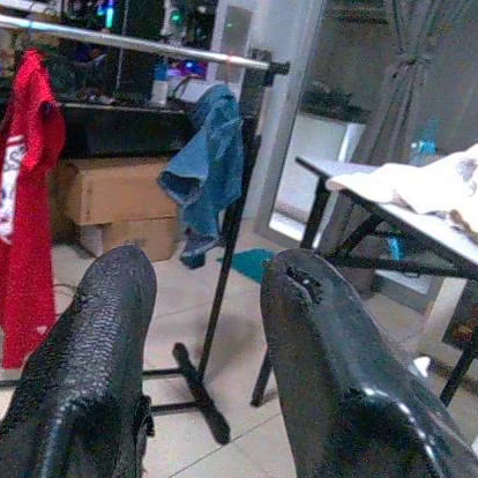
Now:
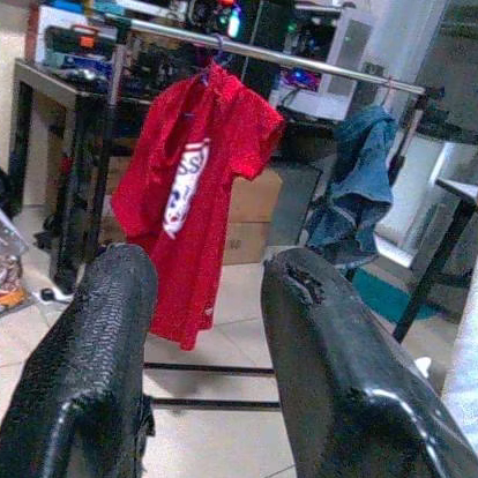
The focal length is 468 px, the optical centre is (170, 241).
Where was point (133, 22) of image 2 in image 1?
out of view
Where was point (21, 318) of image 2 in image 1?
out of view
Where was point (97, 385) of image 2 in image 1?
on the gripper
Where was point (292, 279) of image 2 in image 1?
on the gripper
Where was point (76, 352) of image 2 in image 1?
on the gripper
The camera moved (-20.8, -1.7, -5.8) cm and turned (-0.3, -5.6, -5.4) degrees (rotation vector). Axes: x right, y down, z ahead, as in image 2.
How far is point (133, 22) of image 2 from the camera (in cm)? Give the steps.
In image 1: out of view, so can't triangulate
Estimated depth ≈ 86.0 cm
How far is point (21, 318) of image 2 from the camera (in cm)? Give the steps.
In image 1: out of view, so can't triangulate
Estimated depth ≈ 134.7 cm
